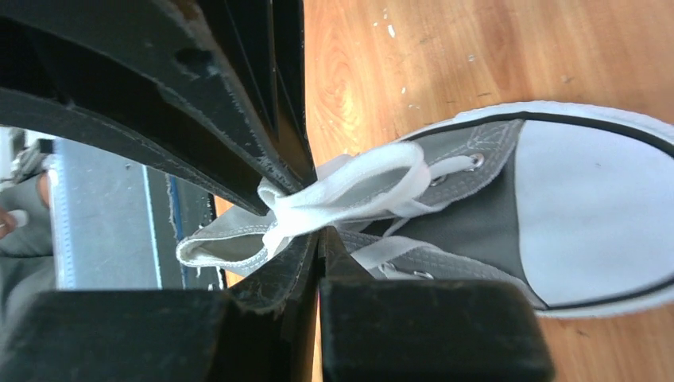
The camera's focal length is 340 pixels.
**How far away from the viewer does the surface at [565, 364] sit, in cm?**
15.4 cm

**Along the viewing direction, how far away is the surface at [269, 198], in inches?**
5.2 in

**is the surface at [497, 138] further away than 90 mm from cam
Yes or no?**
yes

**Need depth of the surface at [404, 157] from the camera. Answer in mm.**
115 mm

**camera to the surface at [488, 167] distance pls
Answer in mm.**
132 mm

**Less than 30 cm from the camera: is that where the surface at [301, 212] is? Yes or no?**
yes

